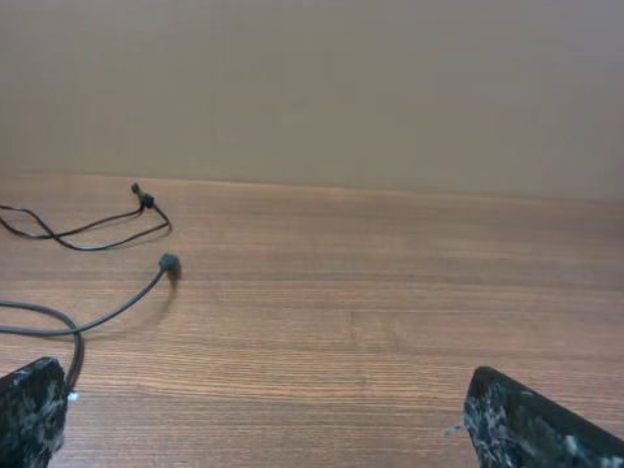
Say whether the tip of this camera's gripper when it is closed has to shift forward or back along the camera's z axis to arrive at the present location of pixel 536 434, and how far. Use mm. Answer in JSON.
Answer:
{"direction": "back", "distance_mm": 19}

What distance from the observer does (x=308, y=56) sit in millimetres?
548

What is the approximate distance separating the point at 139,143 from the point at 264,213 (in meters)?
0.22

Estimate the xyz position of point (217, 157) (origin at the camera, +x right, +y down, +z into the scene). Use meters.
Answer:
(-0.138, -0.111, 0.608)

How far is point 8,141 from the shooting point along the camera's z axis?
0.57 metres

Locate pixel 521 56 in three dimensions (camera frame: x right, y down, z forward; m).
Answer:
(0.270, -0.229, 0.568)

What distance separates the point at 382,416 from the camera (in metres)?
0.29

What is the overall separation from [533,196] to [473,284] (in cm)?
30.2

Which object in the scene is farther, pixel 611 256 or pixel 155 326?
pixel 611 256

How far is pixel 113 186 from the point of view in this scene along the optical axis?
56.7cm

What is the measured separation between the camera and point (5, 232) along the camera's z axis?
0.44 m

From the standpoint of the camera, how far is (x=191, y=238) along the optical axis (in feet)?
1.54

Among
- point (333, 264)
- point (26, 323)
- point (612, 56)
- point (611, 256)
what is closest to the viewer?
point (26, 323)

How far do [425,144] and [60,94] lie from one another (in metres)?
0.52

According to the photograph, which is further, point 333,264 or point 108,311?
point 333,264

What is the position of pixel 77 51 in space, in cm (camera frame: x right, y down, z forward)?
(-30.5, -23.8, 51.9)

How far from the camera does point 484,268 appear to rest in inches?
18.89

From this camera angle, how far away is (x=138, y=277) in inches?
15.60

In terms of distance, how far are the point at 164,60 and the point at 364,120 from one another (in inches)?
11.06

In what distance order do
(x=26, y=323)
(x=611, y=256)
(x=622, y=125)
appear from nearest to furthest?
(x=26, y=323), (x=611, y=256), (x=622, y=125)

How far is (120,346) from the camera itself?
1.045ft

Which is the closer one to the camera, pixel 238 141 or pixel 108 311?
pixel 108 311

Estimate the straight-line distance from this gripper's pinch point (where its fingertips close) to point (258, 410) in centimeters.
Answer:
21.3

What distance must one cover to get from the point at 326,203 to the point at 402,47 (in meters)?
0.22

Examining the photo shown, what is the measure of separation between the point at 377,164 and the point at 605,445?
584 millimetres

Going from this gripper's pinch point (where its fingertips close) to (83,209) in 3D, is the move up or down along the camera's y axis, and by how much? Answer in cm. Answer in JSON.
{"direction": "up", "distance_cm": 6.4}

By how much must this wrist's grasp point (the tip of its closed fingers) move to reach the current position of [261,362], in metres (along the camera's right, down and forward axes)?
(-0.029, 0.065, 0.230)
